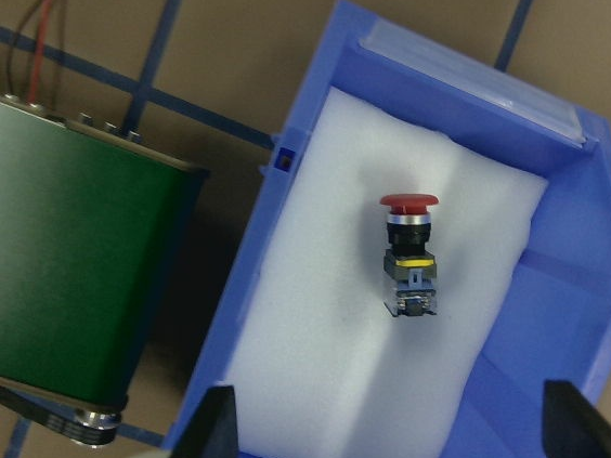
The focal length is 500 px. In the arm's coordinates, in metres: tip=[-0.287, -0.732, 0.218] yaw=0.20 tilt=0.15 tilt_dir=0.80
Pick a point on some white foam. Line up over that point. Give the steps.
White foam: pixel (350, 388)
Spot straight below the gripper: (332, 286)
Offset right in the picture ≈ 0.011 m
Offset up in the picture ≈ -0.075 m
Picture right, in the arm's axes = (cos(yaw), sin(yaw)) = (cos(0.20), sin(0.20)) = (0.980, 0.199)
Picture up, in the arm's axes = (-sin(yaw), cos(yaw)) = (-0.199, 0.980)
Move = offset right * picture right + offset up * picture up = 0.011 * (0.980, 0.199) + (-0.075) * (-0.199, 0.980) = (0.026, -0.071) m
New position = tip + move = (-0.287, -0.732) + (0.026, -0.071) = (-0.261, -0.803) m
Length of the move = sqrt(0.026^2 + (-0.071)^2) = 0.076 m
Lined up before the move (within 0.02 m)? 0.076 >= 0.02, so no
